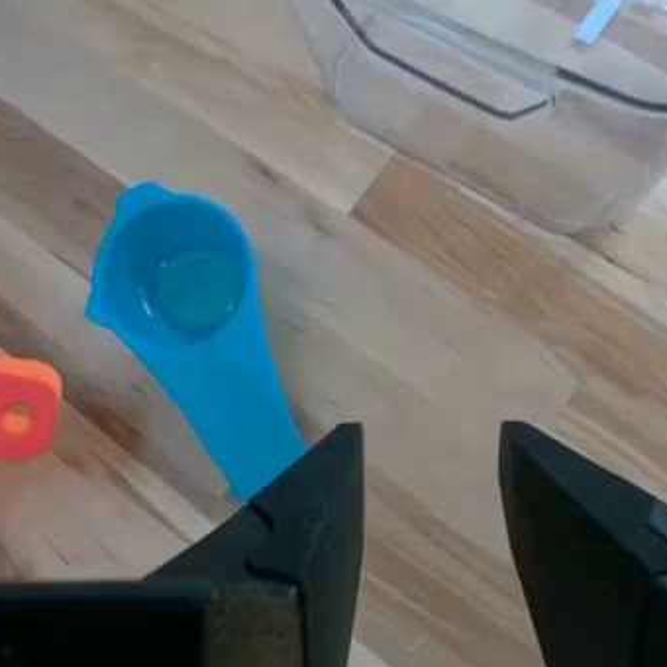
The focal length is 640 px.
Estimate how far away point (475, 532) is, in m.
0.237
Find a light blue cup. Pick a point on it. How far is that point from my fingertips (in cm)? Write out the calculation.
Where the fingertips would meet: pixel (440, 449), depth ≈ 10.9 cm
Light blue cup: pixel (177, 297), depth ≈ 25.8 cm
Forward = object depth - fingertip depth = 25.8 - 10.9 = 14.9 cm
Right of the fingertips ≈ -9.2 cm
Down from the fingertips ≈ -3.6 cm
Straight-line distance = sqrt(forward^2 + right^2 + down^2) = sqrt(14.9^2 + (-9.2)^2 + (-3.6)^2) = 17.9 cm
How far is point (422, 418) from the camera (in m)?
0.249
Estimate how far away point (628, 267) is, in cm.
25.8
